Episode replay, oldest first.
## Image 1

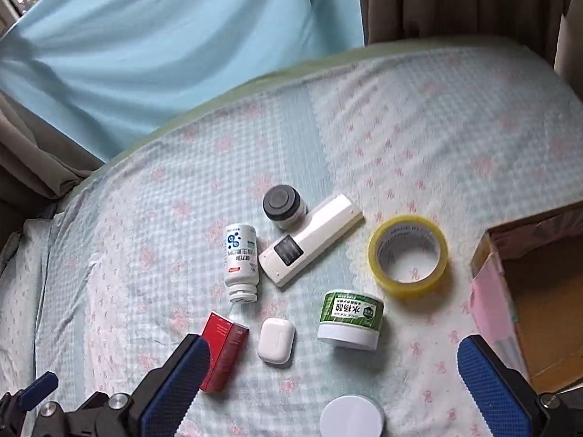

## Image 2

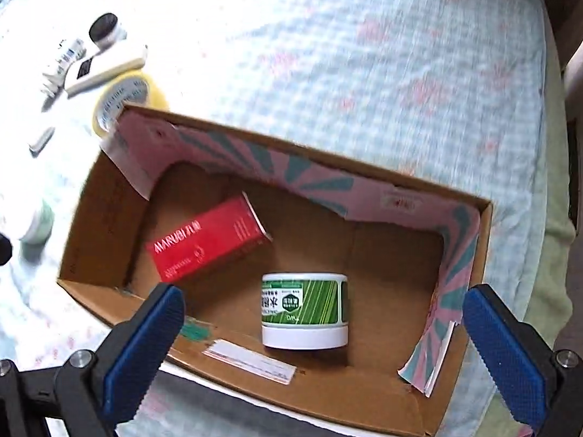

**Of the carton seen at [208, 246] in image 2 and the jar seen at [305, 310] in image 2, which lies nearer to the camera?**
The closer one is the jar.

